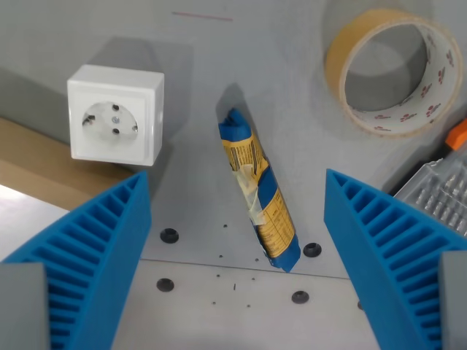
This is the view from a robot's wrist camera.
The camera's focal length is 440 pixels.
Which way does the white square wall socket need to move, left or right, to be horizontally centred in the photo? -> right
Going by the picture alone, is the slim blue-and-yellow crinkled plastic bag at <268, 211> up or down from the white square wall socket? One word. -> down
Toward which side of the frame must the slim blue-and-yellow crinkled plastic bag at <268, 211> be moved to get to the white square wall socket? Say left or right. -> left
